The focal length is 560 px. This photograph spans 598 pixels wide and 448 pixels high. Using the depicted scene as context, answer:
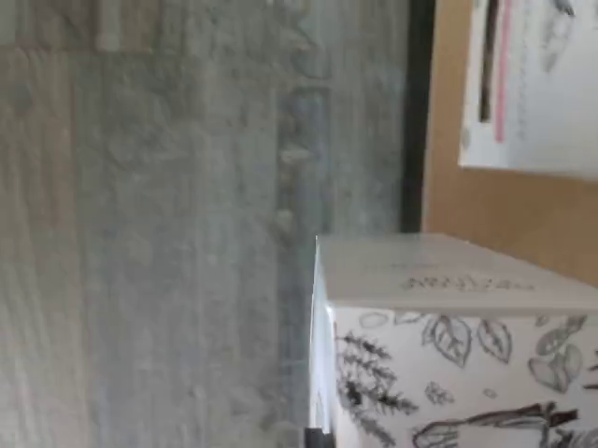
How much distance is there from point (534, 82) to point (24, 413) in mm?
412

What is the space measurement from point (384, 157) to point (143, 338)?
227 millimetres

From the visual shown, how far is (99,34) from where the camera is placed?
0.391m

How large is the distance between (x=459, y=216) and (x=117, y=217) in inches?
9.48

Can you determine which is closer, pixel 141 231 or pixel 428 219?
pixel 428 219

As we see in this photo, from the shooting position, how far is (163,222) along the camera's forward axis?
41.5cm

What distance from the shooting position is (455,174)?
0.360 metres

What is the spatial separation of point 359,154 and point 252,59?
103mm

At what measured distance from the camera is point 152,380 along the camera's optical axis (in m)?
0.432

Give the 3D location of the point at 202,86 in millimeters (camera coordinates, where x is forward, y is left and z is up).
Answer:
(403, 75, 106)

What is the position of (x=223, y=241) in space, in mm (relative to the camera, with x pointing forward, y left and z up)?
(421, 62, -5)

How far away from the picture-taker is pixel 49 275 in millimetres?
412

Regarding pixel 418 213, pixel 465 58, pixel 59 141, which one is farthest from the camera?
pixel 418 213

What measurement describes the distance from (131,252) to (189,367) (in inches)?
3.88

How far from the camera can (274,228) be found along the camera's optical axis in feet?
1.390

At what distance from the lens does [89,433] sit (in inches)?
17.10

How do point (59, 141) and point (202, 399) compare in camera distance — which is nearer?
point (59, 141)

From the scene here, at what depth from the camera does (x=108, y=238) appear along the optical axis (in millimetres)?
412

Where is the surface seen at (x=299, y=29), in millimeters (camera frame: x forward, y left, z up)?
(404, 5, 146)

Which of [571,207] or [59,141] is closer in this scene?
[571,207]

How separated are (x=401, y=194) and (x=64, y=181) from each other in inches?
9.70

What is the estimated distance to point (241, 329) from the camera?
0.433 meters

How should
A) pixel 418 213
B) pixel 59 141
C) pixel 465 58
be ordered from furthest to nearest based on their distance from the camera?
pixel 418 213
pixel 59 141
pixel 465 58
